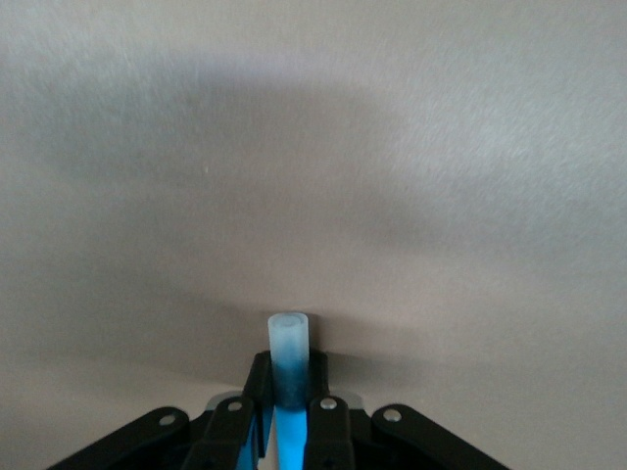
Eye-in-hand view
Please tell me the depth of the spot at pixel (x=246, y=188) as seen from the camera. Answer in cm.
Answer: 14.0 cm
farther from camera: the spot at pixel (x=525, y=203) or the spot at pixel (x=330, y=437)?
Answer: The spot at pixel (x=525, y=203)
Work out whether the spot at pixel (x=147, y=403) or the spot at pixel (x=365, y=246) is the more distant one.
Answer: The spot at pixel (x=147, y=403)
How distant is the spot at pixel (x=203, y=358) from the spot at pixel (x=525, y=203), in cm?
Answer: 14.1 cm
